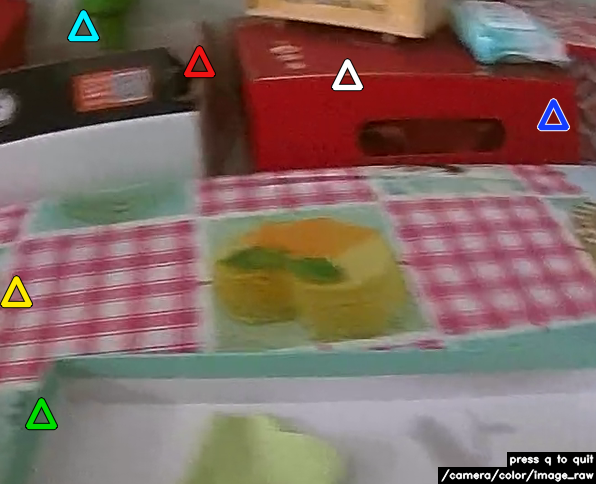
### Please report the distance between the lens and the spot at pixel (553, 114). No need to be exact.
About 0.51m.

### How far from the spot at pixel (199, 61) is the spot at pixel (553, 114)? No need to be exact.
It comes to 0.35m.

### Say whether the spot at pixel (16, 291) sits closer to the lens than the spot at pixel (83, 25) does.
yep

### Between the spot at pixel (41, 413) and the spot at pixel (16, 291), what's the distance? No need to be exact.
approx 0.12m

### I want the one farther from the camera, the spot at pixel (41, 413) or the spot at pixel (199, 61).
It's the spot at pixel (199, 61).

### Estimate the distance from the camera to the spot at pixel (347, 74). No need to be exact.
0.47m from the camera.

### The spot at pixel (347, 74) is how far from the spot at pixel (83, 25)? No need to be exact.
Approximately 0.38m.

